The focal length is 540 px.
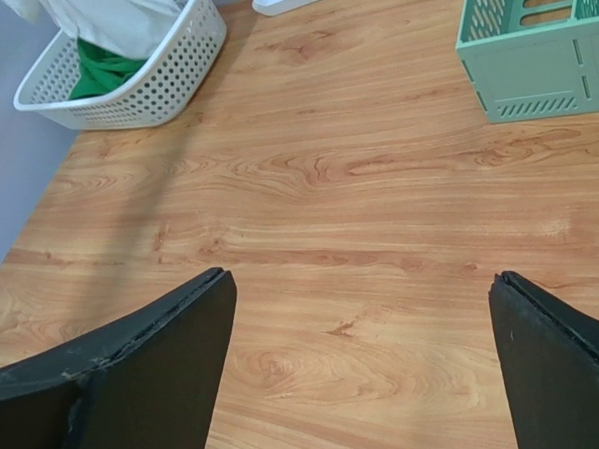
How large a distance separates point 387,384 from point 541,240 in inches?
5.89

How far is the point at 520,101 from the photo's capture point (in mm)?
405

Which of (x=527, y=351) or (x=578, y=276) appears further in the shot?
(x=578, y=276)

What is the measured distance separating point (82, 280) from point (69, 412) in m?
0.635

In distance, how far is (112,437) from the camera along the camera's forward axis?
8.6 centimetres

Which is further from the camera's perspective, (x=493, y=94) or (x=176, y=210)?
(x=176, y=210)

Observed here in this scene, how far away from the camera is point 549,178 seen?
15.12 inches

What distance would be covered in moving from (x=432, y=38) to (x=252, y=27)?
31.5 cm

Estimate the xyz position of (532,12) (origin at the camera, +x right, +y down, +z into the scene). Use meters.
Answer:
(0.216, -0.197, 0.473)

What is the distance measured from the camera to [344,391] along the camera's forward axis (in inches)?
15.47

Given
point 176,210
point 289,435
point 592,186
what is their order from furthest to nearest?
point 176,210 > point 289,435 > point 592,186

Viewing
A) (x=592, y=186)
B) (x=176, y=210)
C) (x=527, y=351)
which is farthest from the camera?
(x=176, y=210)

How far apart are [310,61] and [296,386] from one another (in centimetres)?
38.8

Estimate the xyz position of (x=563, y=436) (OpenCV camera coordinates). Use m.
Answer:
(0.046, 0.037, 0.090)

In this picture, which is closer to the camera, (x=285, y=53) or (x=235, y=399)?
(x=235, y=399)

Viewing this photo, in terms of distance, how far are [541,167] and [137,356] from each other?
373mm

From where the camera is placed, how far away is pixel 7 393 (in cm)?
6.6

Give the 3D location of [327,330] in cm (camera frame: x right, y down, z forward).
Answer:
(2.4, 8.4, 43.0)

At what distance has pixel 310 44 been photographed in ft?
2.164

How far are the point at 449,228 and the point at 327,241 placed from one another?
0.114 metres

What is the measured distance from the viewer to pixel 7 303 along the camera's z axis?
29.00 inches

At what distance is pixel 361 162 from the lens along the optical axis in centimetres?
50.4

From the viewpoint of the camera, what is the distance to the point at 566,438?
0.088 meters
